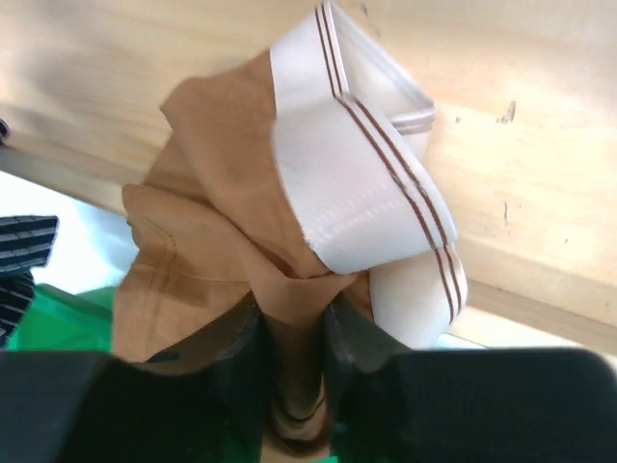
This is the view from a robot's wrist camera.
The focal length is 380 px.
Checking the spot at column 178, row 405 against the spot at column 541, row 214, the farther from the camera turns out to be the spot at column 541, row 214.
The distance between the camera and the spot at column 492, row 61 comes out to 0.184 m.
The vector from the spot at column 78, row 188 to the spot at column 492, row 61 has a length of 0.272 m.
